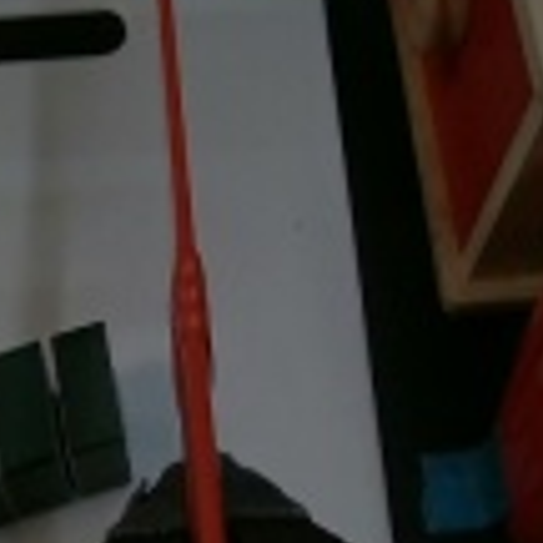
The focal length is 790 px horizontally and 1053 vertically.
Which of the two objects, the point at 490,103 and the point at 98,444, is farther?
the point at 490,103

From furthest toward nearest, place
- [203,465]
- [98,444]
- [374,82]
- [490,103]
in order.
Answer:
[374,82] → [490,103] → [98,444] → [203,465]

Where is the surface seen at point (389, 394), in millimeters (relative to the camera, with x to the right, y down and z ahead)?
(48, 38, 331)

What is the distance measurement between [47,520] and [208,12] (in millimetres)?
206

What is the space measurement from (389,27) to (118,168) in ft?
0.480

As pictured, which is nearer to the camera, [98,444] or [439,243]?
[98,444]

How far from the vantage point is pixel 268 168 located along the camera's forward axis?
0.369 metres

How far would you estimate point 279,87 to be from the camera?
387mm

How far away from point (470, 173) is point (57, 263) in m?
0.173

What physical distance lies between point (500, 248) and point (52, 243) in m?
0.186

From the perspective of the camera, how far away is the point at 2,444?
265 mm

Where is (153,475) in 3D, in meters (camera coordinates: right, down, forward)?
(-0.047, 0.061, 0.307)

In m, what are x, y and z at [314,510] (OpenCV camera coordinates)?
(0.016, 0.070, 0.307)

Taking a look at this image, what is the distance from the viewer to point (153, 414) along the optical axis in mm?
318

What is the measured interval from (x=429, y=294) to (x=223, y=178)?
0.098 meters

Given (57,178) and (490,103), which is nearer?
(490,103)

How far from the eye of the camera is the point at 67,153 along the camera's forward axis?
36.2 cm

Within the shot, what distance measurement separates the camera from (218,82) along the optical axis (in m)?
0.385

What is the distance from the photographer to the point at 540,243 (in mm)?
323

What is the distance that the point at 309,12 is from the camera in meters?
0.406

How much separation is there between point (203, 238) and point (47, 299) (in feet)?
0.233

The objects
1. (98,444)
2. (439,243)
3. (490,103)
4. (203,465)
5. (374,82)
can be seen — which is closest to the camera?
(203,465)

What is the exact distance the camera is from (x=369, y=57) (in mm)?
402
